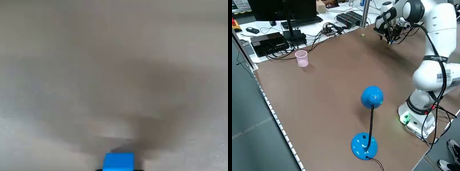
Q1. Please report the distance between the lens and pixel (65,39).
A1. about 145 millimetres

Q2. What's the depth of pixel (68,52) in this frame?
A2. about 147 millimetres

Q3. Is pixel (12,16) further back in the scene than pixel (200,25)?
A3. yes

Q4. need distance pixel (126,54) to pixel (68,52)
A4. about 38 millimetres

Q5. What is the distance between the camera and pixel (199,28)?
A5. about 128 millimetres

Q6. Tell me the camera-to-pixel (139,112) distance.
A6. about 146 millimetres

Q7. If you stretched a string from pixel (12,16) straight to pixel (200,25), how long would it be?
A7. about 117 millimetres

